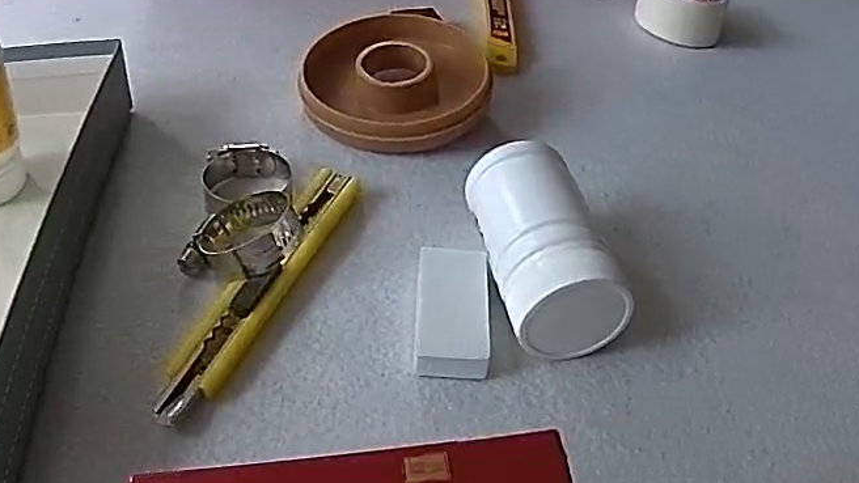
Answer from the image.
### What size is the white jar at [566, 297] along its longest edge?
approx. 7.7 cm

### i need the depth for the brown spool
approx. 34.8 cm

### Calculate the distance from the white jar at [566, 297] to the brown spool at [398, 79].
approx. 16.0 cm

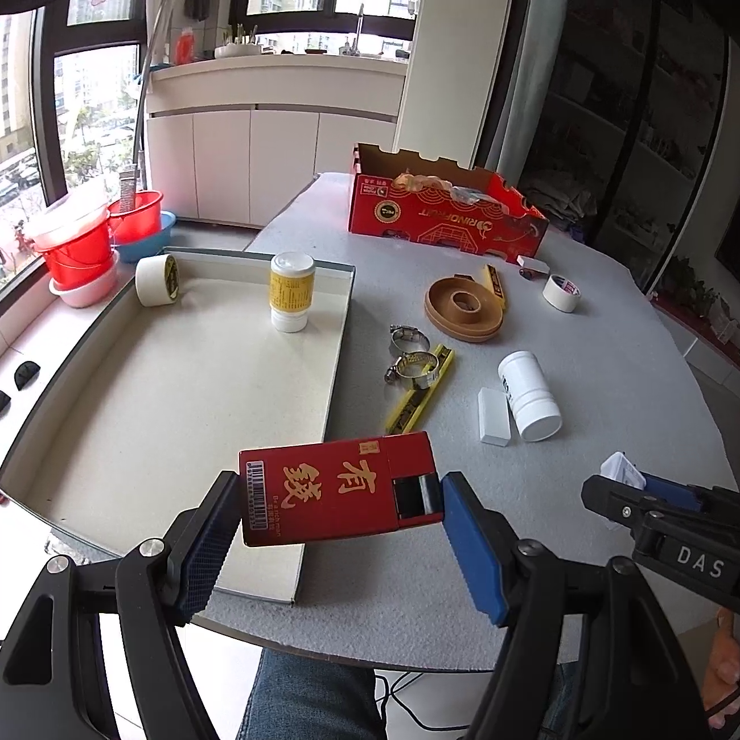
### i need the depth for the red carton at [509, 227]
approx. 42.2 cm

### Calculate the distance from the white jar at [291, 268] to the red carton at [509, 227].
approx. 35.7 cm

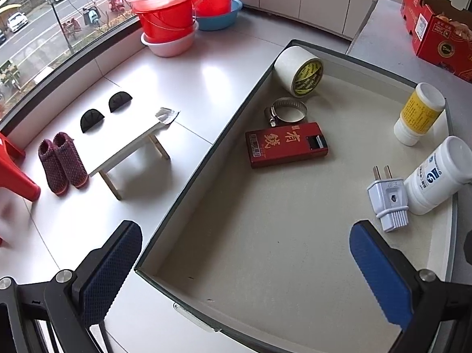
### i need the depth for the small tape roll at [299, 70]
approx. 22.7 cm

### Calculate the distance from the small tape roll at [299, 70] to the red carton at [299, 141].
approx. 7.2 cm

